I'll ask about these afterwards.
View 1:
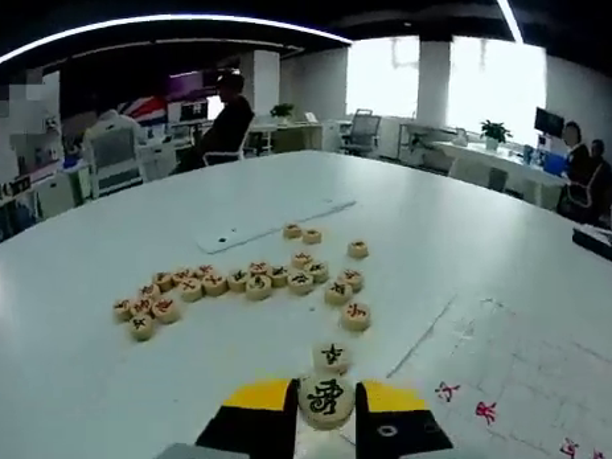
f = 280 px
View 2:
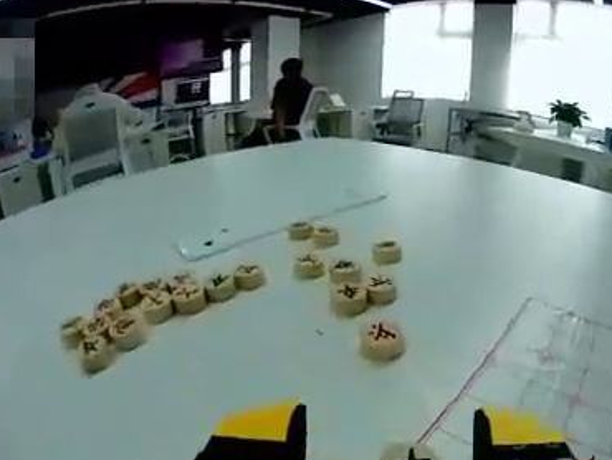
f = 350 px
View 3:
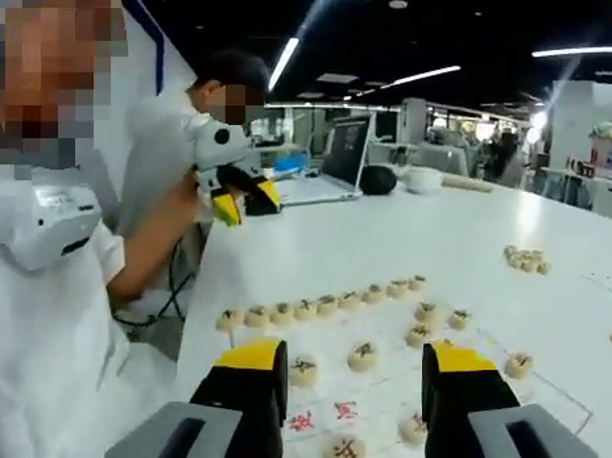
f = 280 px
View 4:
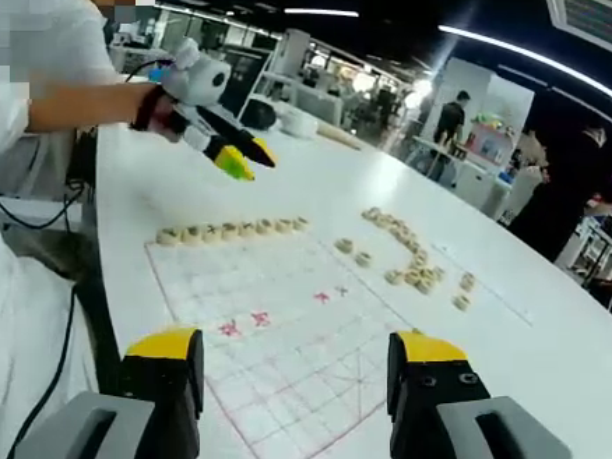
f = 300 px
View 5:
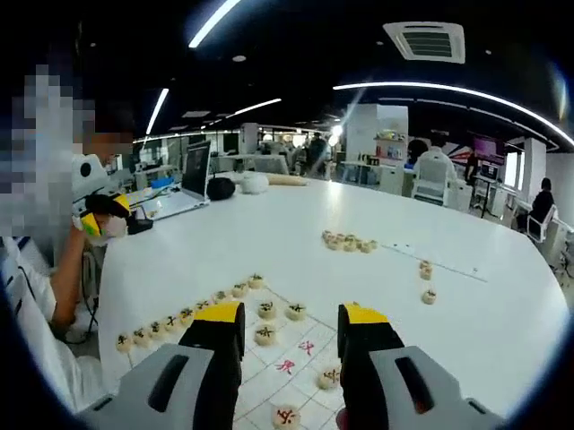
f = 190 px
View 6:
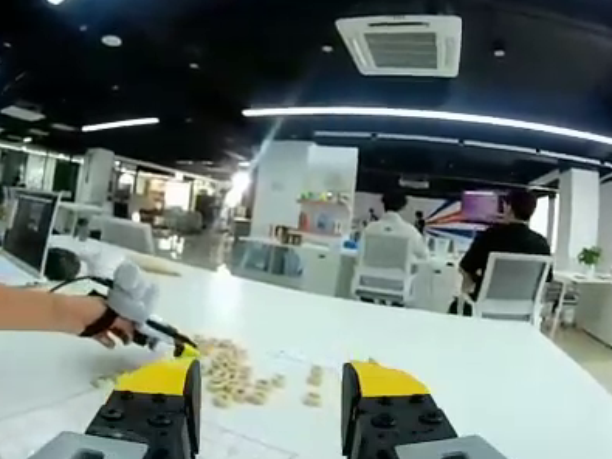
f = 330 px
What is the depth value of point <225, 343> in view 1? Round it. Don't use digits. twenty-two centimetres
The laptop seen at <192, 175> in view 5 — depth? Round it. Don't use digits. seventy-seven centimetres
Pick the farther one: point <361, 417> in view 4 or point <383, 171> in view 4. point <383, 171> in view 4
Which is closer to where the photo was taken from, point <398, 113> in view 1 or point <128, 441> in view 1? point <128, 441> in view 1
